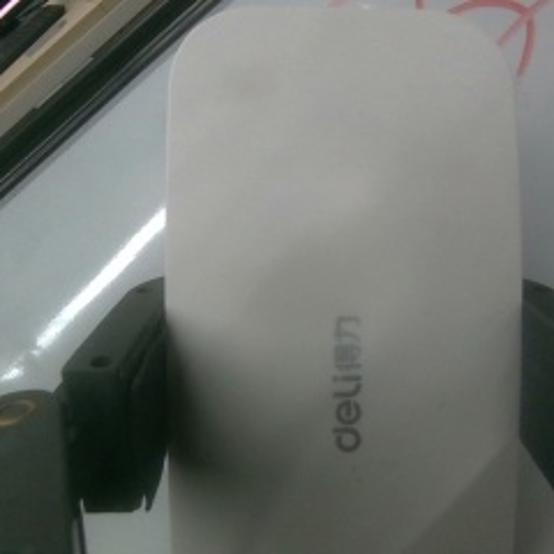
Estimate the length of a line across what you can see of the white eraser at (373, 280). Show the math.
Real size ≈ 6.3 cm
Edges: (167, 280), (520, 280)
Apparent size = 520 − 167 = 353 px
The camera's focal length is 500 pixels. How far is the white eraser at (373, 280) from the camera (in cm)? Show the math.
Distance = focal length × real size / apparent size = 500 × 6.3 / 353 = 8.9 cm
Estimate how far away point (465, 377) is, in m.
0.088
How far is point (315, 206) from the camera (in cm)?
8.8
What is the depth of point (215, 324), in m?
0.087
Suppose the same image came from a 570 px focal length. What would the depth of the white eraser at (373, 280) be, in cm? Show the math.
Distance = focal length × real size / apparent size = 570 × 6.3 / 353 = 10.2 cm
